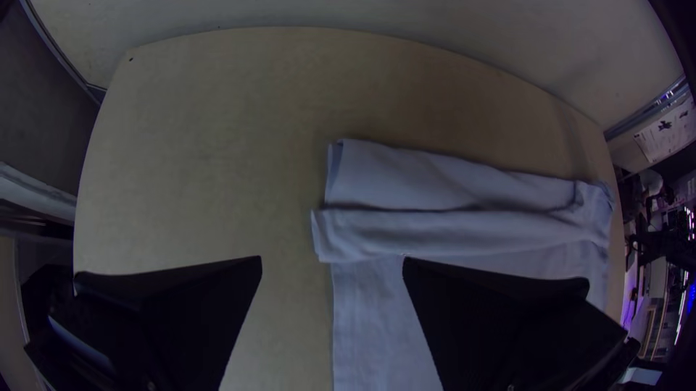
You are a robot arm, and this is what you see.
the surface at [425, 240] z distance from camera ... 22.7 cm.
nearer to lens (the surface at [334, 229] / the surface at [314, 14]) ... The surface at [334, 229].
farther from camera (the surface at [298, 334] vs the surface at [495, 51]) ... The surface at [495, 51].
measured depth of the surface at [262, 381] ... 17.8 cm.
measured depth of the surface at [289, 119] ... 24.5 cm.
